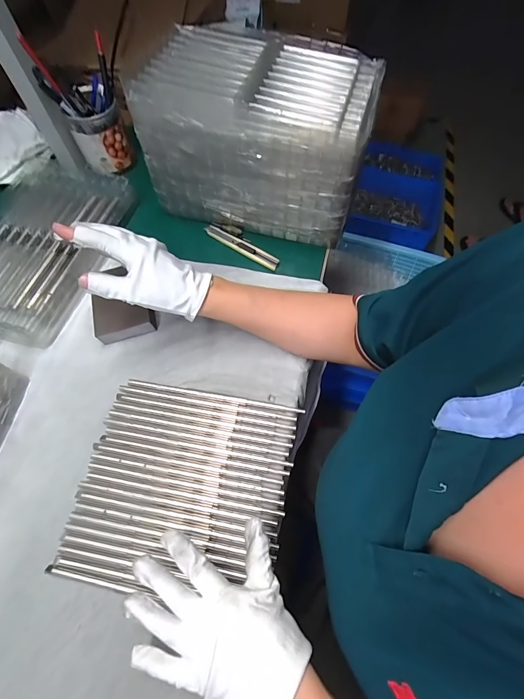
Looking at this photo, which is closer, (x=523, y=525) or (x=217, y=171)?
(x=523, y=525)

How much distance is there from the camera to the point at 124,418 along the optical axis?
38.7 cm

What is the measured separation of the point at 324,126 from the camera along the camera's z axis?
14.74 inches

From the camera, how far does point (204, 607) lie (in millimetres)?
256

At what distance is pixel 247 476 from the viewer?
35.1cm

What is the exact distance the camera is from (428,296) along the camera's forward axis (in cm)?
26.8

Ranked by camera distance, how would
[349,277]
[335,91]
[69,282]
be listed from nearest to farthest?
[335,91] < [69,282] < [349,277]

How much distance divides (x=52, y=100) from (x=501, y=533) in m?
0.673

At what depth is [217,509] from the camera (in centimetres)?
33.7

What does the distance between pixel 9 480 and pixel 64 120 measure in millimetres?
487

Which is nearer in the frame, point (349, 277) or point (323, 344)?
point (323, 344)

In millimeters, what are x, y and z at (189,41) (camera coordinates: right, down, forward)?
(-87, -376, 434)

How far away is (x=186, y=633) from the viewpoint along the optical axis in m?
0.255

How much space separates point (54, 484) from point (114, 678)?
18.7 centimetres

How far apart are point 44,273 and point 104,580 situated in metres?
0.378

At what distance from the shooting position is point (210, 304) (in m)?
0.375

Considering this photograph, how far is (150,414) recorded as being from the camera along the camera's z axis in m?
0.387

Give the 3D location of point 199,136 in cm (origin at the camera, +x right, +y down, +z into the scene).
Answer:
(-7.3, -25.0, 41.2)

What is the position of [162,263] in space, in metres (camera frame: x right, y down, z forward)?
(-0.100, -0.086, 0.348)

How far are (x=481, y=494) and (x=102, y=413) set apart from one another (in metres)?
0.376

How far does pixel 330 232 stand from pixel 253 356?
0.675ft

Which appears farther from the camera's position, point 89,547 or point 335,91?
point 335,91

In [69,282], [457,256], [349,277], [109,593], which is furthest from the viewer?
[349,277]
